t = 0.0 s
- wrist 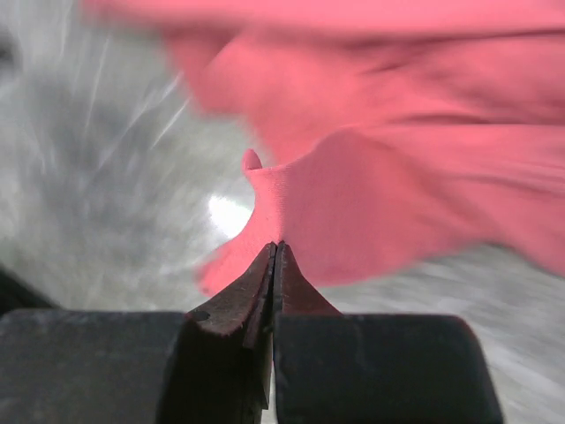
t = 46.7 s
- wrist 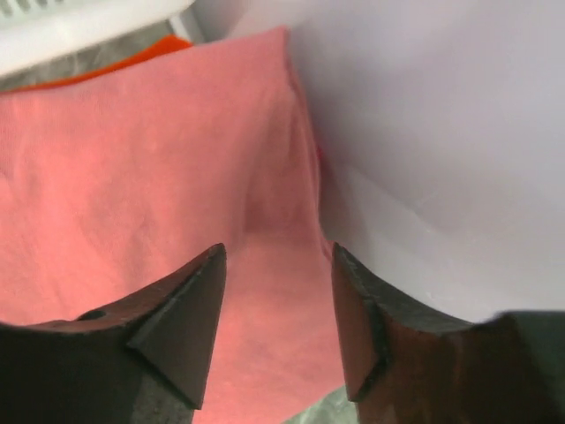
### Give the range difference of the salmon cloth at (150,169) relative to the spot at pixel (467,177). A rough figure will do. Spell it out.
three centimetres

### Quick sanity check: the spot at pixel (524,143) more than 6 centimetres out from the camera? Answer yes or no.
yes

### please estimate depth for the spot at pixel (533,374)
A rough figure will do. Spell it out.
three centimetres

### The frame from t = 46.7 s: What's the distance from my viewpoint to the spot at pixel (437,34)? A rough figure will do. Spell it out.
eleven centimetres

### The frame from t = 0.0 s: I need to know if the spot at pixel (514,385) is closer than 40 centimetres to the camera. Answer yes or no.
yes

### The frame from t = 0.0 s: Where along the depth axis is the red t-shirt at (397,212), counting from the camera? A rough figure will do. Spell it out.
twenty-four centimetres

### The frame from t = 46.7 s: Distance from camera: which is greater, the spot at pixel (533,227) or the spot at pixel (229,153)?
the spot at pixel (229,153)

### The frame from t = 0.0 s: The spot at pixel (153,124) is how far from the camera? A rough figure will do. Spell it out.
twenty-nine centimetres

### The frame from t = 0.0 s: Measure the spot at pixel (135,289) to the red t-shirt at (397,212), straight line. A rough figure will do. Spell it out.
twenty-three centimetres

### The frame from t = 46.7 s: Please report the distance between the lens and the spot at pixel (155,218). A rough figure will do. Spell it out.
seventeen centimetres

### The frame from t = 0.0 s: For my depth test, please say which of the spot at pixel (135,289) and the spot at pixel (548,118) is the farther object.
the spot at pixel (135,289)

